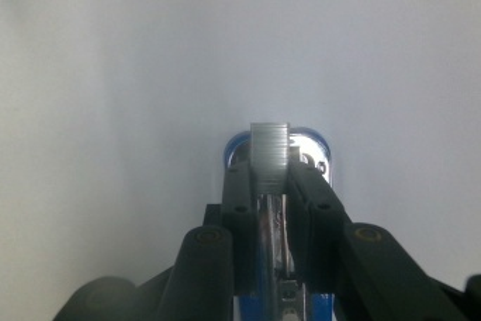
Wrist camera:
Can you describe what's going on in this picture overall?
A black two-fingered gripper reaches in from the bottom and holds a small grey, ridged block that looks like a strip of staples. Beneath it is a shiny silver object with blue edges, partly hidden by the fingers. The background is a plain, pale surface.
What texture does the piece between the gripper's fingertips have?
Fine parallel ridges
Compute the real length of the staple strip located at 269,155. (Unit: cm)
about 2.5 centimeters
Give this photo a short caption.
Black gripper holding a small silvery strip
What's the z-distance of the staple strip located at 269,155 from the camera? (Unit: cm)
about 11.0 centimeters
